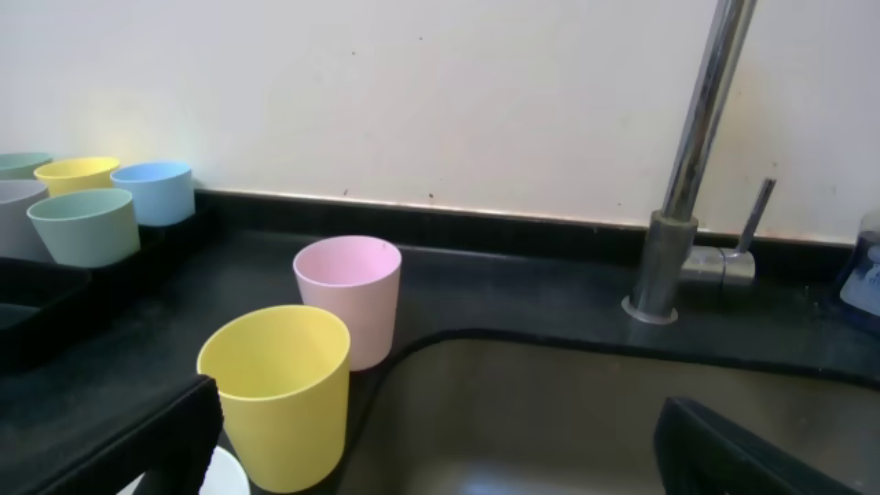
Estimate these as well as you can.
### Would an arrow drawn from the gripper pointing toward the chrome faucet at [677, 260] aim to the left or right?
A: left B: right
B

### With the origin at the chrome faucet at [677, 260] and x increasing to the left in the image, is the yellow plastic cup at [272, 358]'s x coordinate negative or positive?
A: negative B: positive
B

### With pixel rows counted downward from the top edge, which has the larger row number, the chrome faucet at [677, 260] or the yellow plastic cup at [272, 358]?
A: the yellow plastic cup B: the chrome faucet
A

